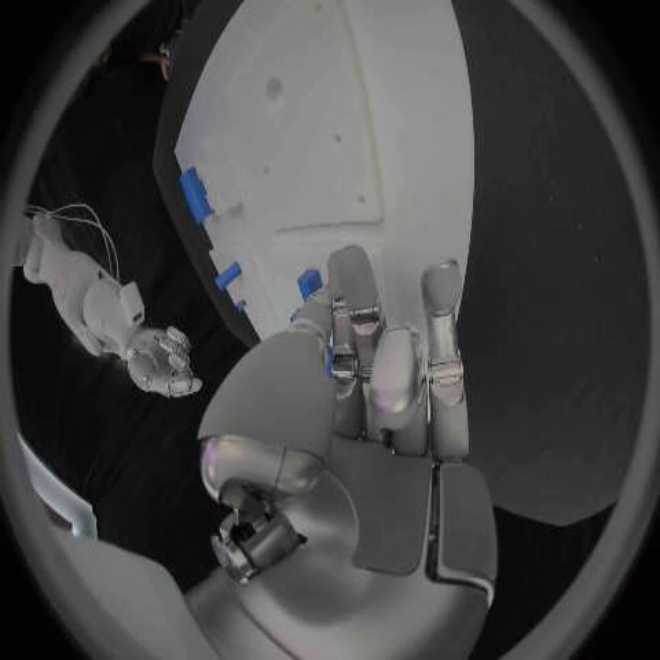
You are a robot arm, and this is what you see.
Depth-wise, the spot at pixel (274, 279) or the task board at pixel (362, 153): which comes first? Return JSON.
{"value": "task board at pixel (362, 153)"}
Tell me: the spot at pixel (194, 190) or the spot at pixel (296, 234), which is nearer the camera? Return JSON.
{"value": "spot at pixel (296, 234)"}
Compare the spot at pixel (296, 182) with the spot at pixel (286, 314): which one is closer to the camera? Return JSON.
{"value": "spot at pixel (296, 182)"}
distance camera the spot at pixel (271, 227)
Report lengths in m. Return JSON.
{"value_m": 0.164}
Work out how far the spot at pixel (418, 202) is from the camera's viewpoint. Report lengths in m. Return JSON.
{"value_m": 0.087}
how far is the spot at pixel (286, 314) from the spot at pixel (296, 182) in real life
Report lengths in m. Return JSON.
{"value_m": 0.155}
